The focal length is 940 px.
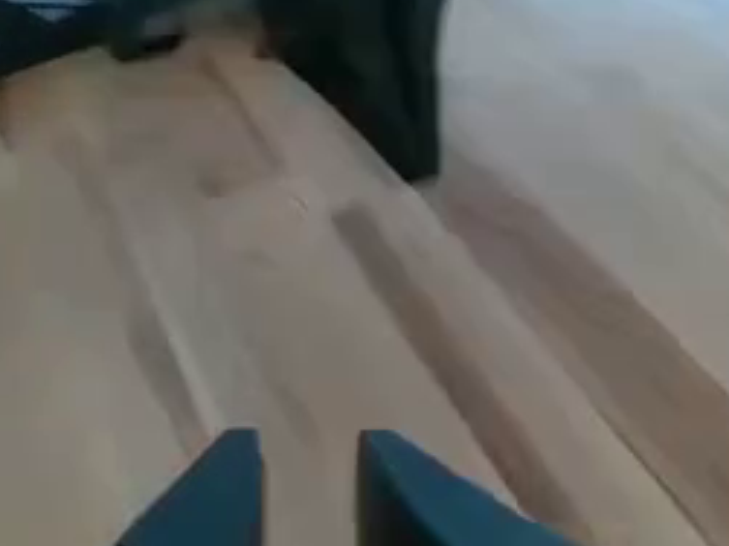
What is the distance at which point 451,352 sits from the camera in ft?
1.232

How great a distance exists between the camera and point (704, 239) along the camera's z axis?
0.410 meters

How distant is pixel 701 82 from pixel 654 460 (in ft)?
0.738

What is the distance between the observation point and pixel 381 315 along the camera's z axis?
0.393 m

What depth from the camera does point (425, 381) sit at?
367 mm

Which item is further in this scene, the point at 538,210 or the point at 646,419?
the point at 538,210

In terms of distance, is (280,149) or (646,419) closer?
(646,419)

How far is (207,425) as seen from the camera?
35.8cm

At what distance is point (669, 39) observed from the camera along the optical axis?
1.688 feet

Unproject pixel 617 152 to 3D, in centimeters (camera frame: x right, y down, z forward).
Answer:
(11.3, -5.5, 45.4)

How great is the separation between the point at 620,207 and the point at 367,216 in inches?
4.29

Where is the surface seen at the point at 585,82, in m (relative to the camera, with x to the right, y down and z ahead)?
(0.108, -0.095, 0.495)

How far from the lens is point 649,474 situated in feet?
1.091

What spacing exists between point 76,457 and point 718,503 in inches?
8.92

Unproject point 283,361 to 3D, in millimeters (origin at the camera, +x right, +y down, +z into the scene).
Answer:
(-34, 36, 378)

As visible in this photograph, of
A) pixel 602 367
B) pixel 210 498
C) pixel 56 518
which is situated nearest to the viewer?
pixel 210 498

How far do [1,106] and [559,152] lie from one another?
312 mm

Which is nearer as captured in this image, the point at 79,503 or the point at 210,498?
the point at 210,498

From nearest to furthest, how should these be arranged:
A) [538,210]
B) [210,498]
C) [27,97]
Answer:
[210,498], [538,210], [27,97]

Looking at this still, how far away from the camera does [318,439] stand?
0.351 metres

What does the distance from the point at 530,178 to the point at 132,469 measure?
22.3cm

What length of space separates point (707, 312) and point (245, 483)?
1.071ft

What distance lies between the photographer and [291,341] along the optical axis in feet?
1.265
